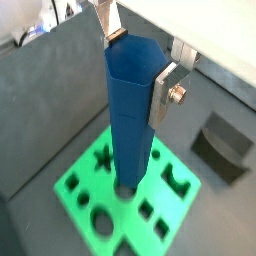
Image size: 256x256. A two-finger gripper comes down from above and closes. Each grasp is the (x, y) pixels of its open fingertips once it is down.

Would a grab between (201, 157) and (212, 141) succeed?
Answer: Yes

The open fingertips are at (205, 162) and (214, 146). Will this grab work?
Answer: Yes

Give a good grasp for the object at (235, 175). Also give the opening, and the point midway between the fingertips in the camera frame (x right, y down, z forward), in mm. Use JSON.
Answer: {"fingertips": [[223, 179], [232, 159]], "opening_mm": 53, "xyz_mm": [247, 72, 372]}

